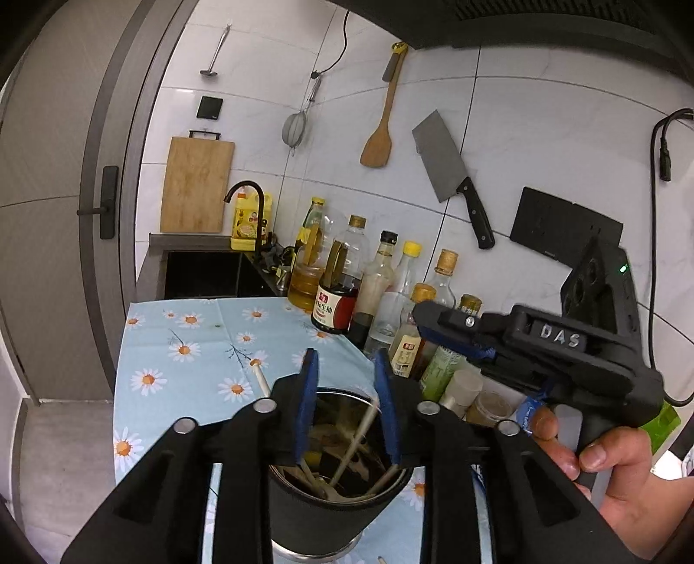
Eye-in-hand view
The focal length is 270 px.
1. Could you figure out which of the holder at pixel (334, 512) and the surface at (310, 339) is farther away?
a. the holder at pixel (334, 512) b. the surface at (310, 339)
b.
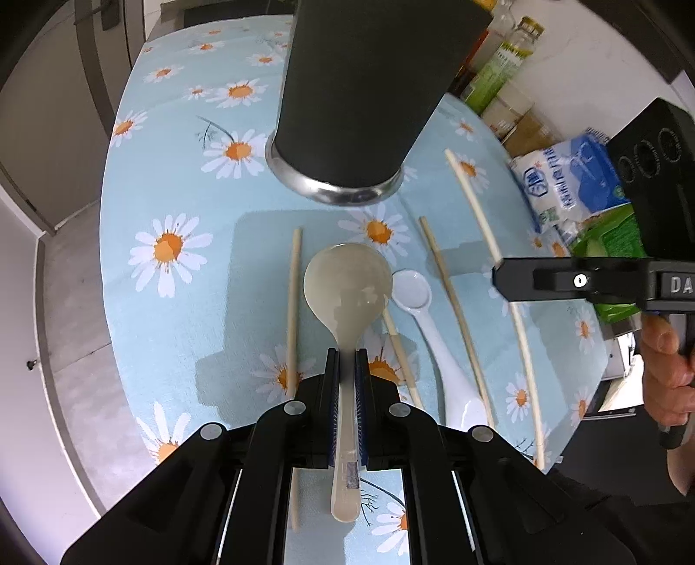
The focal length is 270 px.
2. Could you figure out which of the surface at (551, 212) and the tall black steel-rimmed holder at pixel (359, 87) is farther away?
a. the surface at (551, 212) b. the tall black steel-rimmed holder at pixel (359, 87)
a.
